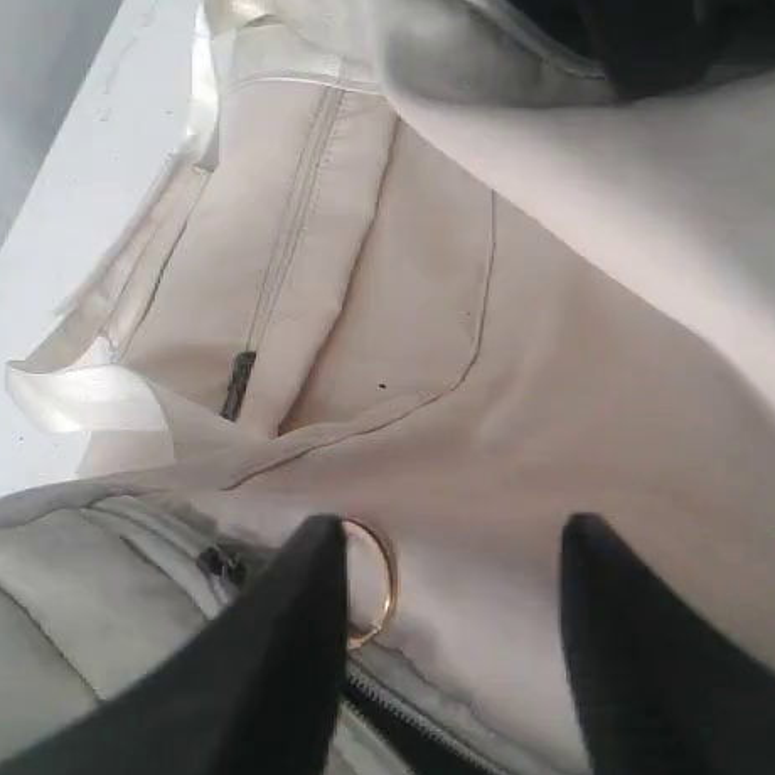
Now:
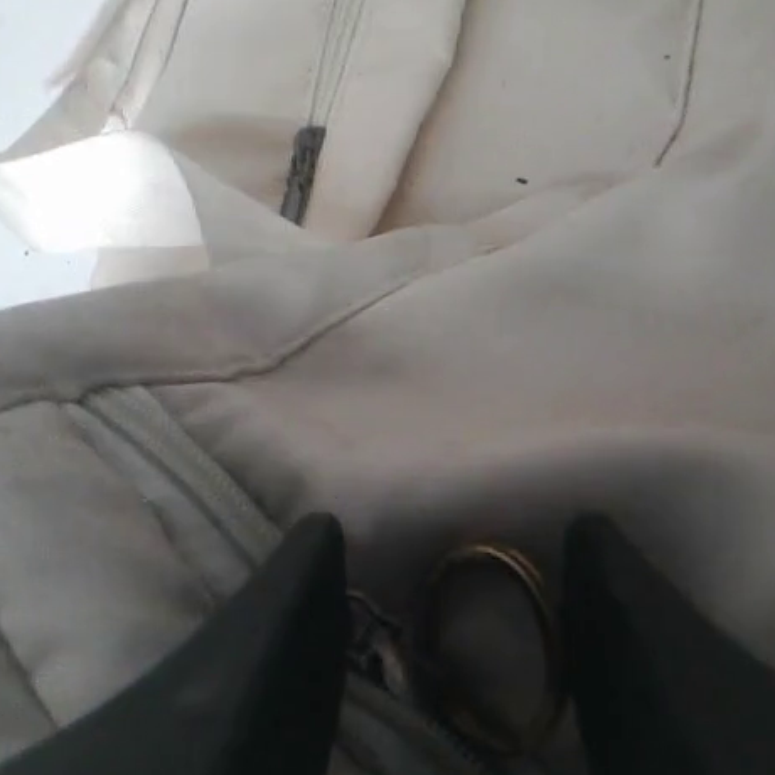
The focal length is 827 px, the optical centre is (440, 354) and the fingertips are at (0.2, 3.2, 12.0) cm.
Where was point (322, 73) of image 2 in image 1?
[256, 315]
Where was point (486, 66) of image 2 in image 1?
[358, 308]
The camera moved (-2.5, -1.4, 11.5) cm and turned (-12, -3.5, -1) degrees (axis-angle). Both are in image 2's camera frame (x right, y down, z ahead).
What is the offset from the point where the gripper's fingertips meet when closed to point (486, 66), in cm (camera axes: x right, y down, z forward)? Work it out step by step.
In image 1: (358, 308)
Lens distortion: small
Corrected for the turn = (358, 308) rotated by (12, 3.5, 1) degrees = (409, 129)
Disparity in x = 409 − 486 = -77 px
Pixels from centre = 409 − 440 = -31 px
Depth = (focal length × move right − pixels from centre × move ahead) ÷ disparity = (827 × (-2.5) − (-31) × 11.5) ÷ (-77) = (-2067.5 − (-356.5)) ÷ (-77) = -1711 ÷ (-77) = 22.2 cm
Right of the camera = (x − centre x) × depth ÷ focal length = (486 − 440) × 22.2 ÷ 827 = 1.2 cm
Down from the camera = (y − centre y) × depth ÷ focal length = (66 − 354) × 22.2 ÷ 827 = -7.7 cm
Offset = (right, down, depth) − fingertips = (1.2, -7.7, 22.2) − (0.2, 3.2, 12.0) = (1.0, -10.9, 10.2) cm
Between the fingers? no
